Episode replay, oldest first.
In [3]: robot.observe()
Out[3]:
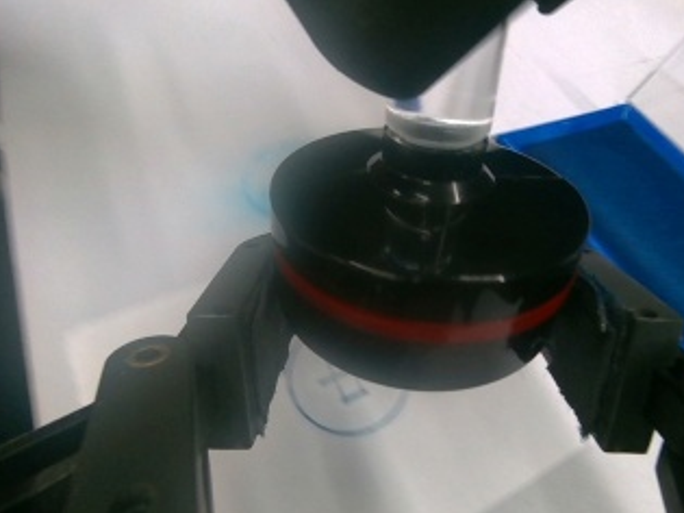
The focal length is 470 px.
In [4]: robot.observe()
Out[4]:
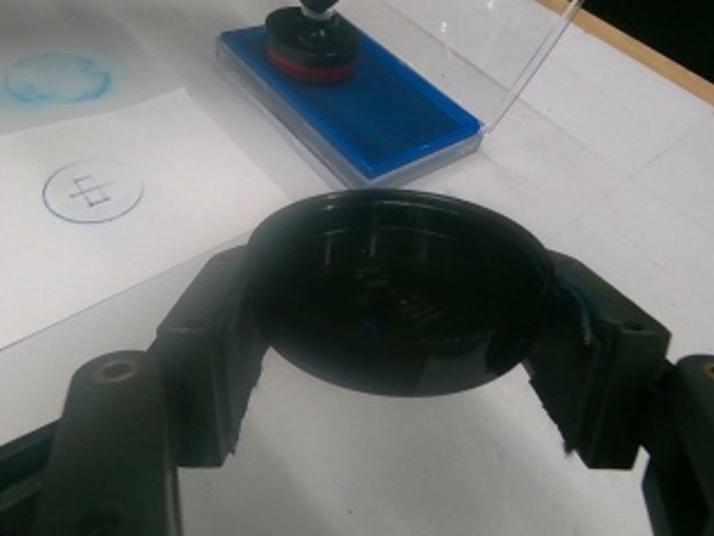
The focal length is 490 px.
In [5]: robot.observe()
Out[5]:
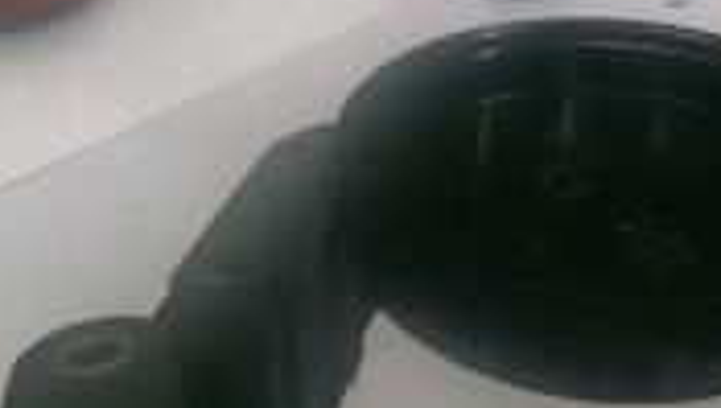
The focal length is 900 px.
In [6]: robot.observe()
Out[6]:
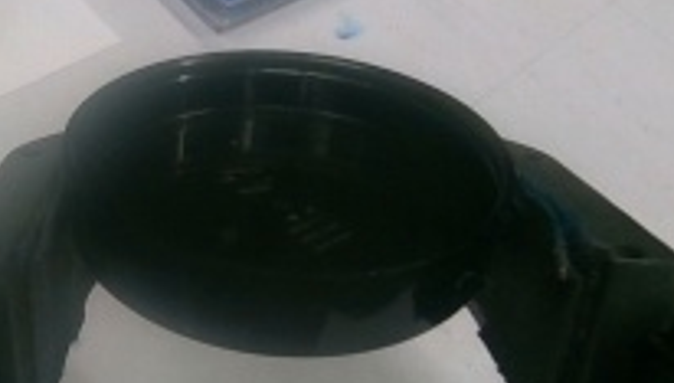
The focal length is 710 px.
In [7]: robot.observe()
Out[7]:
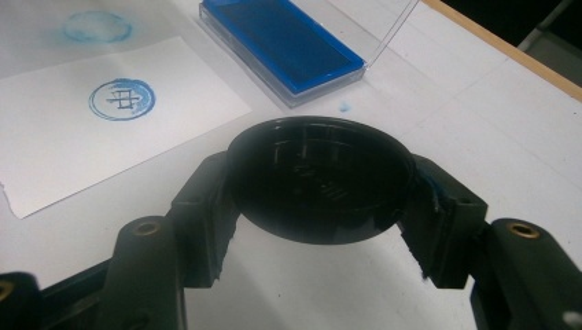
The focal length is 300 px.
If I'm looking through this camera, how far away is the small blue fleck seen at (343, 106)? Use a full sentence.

The distance from the camera to the small blue fleck seen at (343, 106) is 24.5 cm.

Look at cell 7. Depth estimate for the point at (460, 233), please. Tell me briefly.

The point at (460, 233) is at a depth of 6.9 cm.

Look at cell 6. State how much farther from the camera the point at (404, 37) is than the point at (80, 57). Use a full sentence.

Relative to the point at (80, 57), the point at (404, 37) is further back by 5.3 cm.

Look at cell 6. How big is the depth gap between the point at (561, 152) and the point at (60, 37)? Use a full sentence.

Seen from the camera, the point at (561, 152) lies further off than the point at (60, 37) by about 4.4 cm.

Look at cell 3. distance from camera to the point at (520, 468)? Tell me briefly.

The camera depth at the point at (520, 468) is 14.1 cm.

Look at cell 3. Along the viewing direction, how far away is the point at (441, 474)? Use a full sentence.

The z-distance from the camera to the point at (441, 474) is 13.9 cm.

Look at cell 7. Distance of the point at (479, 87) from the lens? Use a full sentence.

The image puts the point at (479, 87) at a depth of 31.0 cm.

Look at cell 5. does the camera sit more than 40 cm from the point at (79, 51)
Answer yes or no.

no

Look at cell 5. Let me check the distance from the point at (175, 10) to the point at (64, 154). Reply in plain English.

Straight-line distance, the point at (175, 10) to the point at (64, 154): 4.5 cm.

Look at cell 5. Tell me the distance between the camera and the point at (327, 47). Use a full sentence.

In camera coordinates, the point at (327, 47) has a depth of 21.2 cm.

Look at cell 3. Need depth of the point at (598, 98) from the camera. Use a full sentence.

The point at (598, 98) lies at roughly 25.5 cm from the camera.

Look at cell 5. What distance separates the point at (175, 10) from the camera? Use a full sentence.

The distance from the camera to the point at (175, 10) is 21.4 cm.

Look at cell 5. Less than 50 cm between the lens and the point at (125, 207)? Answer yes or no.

yes

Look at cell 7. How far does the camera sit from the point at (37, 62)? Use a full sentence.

Relative to the camera, the point at (37, 62) sits at a depth of 20.5 cm.

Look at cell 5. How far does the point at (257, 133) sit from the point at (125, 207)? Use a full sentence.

Taking depth into account, the point at (125, 207) and the point at (257, 133) are 3.0 cm apart.

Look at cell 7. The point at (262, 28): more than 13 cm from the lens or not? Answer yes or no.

yes

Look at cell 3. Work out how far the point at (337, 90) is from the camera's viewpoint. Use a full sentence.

The image puts the point at (337, 90) at a depth of 23.8 cm.

